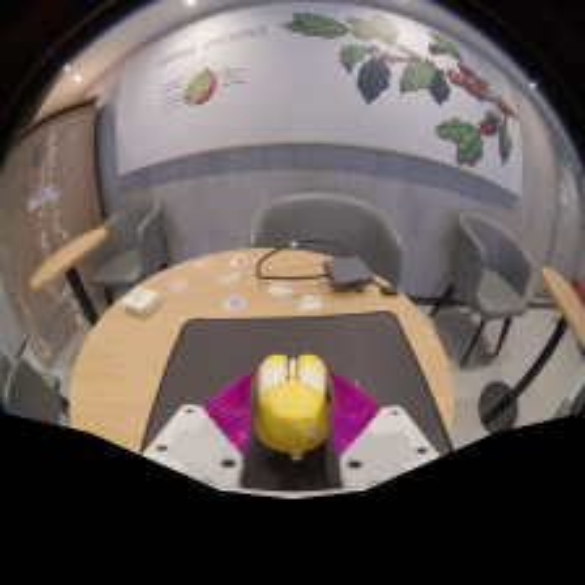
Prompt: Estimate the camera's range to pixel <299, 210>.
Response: 104.5 cm

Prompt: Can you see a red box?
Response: Nope

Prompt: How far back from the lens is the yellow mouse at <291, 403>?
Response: 11.8 cm

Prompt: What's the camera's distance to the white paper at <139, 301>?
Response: 31.8 cm

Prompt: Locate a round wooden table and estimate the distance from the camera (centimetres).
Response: <118, 366>, 22.9 cm

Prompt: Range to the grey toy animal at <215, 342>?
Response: Grey toy animal not found

